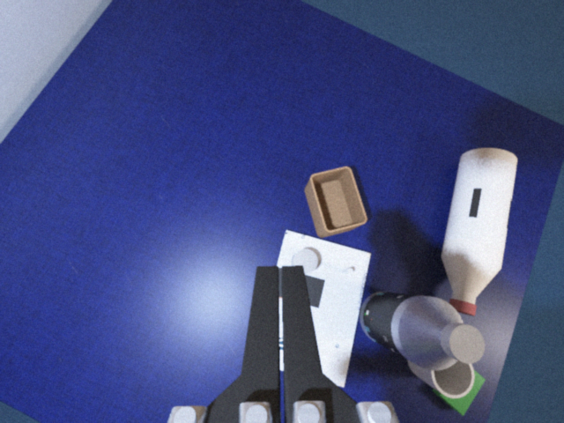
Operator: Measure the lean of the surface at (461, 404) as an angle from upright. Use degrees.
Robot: 89°
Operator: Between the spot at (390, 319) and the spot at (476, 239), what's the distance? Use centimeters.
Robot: 16 cm
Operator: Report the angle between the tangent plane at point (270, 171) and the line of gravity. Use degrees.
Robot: 90°
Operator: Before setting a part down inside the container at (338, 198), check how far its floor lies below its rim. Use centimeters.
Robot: 5 cm
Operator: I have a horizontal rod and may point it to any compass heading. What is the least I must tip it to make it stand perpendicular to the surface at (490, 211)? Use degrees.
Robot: 78°
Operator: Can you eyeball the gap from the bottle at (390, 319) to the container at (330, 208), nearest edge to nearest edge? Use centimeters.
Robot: 9 cm
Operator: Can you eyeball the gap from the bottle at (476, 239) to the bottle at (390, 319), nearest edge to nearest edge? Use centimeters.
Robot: 4 cm
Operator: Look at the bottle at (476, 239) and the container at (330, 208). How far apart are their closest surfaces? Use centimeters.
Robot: 12 cm
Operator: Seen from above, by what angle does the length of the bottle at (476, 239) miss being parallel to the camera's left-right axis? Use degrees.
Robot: 72°
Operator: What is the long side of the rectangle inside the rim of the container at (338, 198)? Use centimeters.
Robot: 7 cm
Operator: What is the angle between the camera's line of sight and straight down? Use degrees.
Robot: 13°
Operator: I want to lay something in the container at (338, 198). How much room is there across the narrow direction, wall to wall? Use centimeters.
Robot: 5 cm
